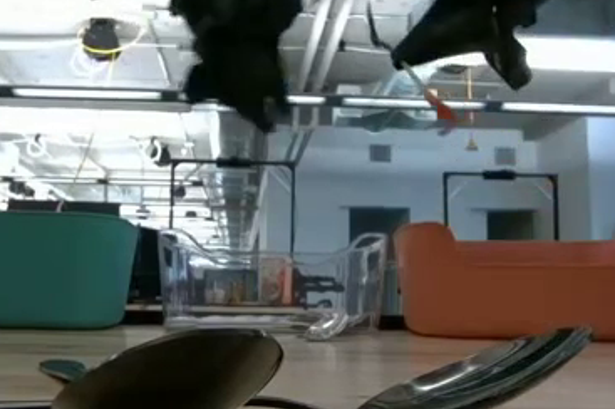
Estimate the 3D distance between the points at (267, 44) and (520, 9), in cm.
19.9
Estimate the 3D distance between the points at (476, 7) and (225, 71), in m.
0.222
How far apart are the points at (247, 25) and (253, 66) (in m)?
0.032
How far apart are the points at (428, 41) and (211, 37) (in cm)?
19.0
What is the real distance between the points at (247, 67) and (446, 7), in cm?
16.5
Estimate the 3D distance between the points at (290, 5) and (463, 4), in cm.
15.7
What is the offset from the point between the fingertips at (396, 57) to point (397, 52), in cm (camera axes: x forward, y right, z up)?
-0.6, 0.0, 0.2
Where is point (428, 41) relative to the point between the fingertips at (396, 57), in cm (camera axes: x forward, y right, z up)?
-2.3, 1.9, 0.5
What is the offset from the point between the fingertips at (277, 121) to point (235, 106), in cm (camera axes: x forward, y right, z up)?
1.4, -3.8, 1.7
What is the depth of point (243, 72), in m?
0.460
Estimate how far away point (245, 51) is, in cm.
45.0
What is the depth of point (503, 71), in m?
0.498
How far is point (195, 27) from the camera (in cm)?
47.8
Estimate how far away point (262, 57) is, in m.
0.464
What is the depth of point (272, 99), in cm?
46.6
